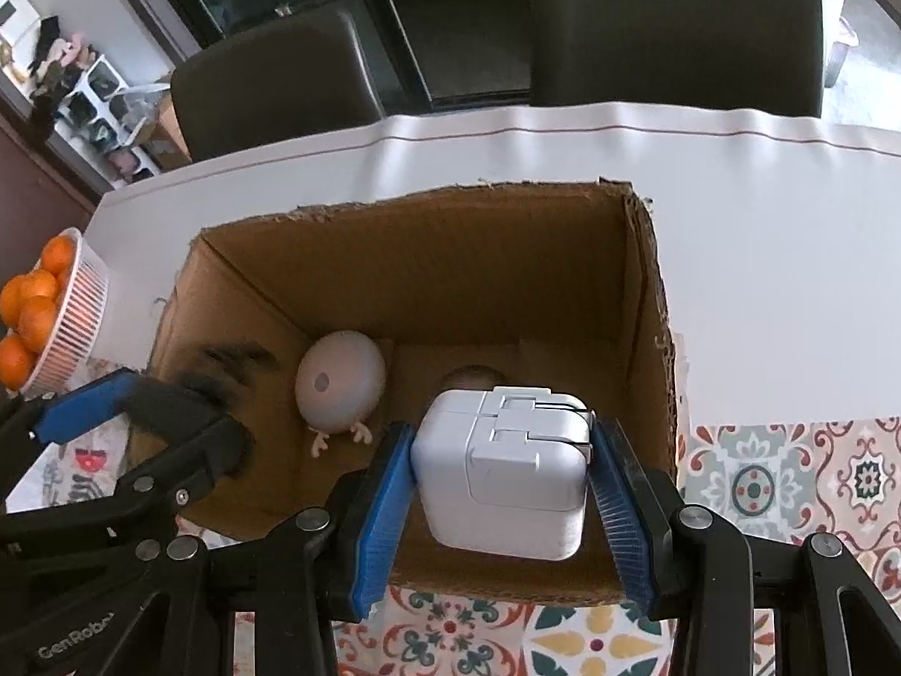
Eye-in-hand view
After rotating the image 180 degrees, does the white power adapter at (500, 460) appear to the left of the white figure keychain at (343, 370)?
(1) no
(2) yes
Answer: 2
Moving straight at a fixed speed, which of the white power adapter at (500, 460) or the white figure keychain at (343, 370) would take the camera fewer seconds to touch?
(1) the white power adapter
(2) the white figure keychain
Answer: 1
If the white power adapter at (500, 460) were perfectly sharp in this shot, would any blur on the white figure keychain at (343, 370) come from it being behind the focus or in front of the focus?
(1) behind the focus
(2) in front of the focus
Answer: 1
Suppose a detector swapped the horizontal pixel positions of the white power adapter at (500, 460) and the white figure keychain at (343, 370), with x growing rightward. Would the x-value it gives the white power adapter at (500, 460) be too large or too small?
(1) too large
(2) too small
Answer: 2
